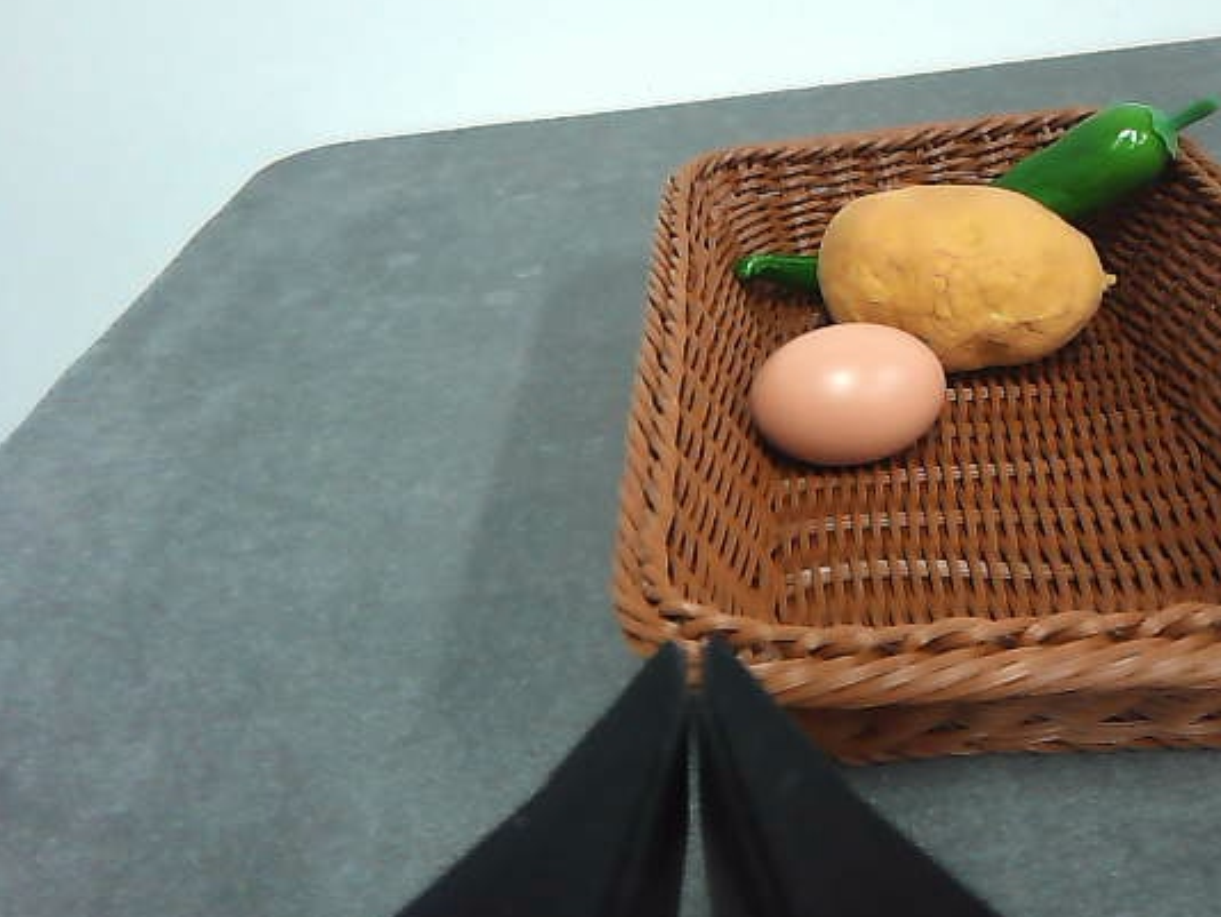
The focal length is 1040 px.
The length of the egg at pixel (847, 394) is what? 6.0 cm
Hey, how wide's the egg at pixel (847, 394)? 4.3 cm
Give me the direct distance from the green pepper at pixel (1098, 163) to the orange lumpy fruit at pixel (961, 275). 8.5 cm
